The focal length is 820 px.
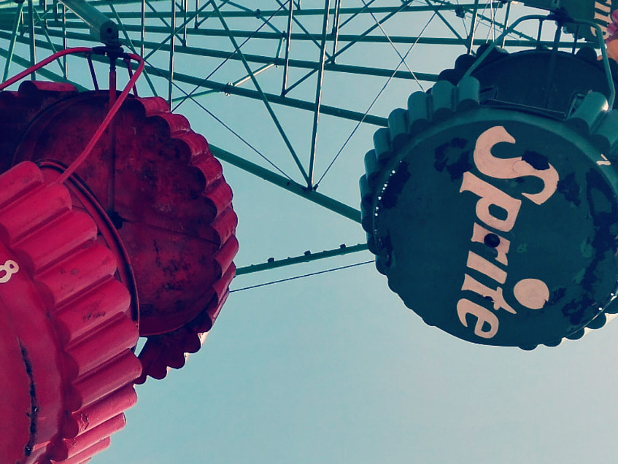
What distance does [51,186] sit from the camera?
8.43m

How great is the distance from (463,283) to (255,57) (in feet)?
34.5

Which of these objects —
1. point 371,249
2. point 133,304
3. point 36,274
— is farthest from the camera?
point 371,249

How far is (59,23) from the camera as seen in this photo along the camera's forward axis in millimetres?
21025

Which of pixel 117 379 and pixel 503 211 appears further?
pixel 503 211

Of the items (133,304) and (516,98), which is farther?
(516,98)

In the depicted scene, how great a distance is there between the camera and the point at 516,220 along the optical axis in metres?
11.2

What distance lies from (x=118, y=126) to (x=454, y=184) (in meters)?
4.66

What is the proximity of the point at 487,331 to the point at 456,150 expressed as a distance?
2685 mm

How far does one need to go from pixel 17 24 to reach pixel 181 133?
6343mm

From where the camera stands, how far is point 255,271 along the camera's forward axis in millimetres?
15248

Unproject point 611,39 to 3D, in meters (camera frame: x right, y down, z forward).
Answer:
(6.10, -3.94, 17.53)

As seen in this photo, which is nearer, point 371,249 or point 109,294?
point 109,294

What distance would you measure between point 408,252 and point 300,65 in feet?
37.6

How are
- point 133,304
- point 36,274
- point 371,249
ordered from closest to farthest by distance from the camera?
1. point 36,274
2. point 133,304
3. point 371,249

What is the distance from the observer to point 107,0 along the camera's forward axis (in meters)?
14.2

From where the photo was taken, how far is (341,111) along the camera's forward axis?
18626mm

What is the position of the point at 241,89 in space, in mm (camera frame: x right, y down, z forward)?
(-1577, -3290, 18782)

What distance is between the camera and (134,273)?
1141 cm

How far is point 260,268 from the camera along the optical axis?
1512 cm

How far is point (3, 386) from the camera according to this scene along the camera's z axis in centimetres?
780

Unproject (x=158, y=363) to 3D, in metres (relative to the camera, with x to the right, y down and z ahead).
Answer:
(-2.24, 1.96, 12.00)

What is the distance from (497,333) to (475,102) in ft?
10.9
